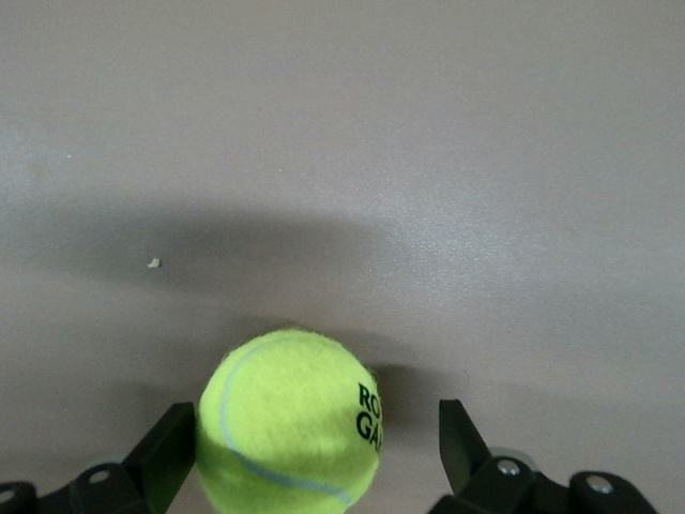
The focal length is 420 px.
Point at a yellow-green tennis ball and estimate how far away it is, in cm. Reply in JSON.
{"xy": [291, 433], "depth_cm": 12.9}
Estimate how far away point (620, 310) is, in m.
0.19
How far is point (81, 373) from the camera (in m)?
0.18
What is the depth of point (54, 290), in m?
0.18
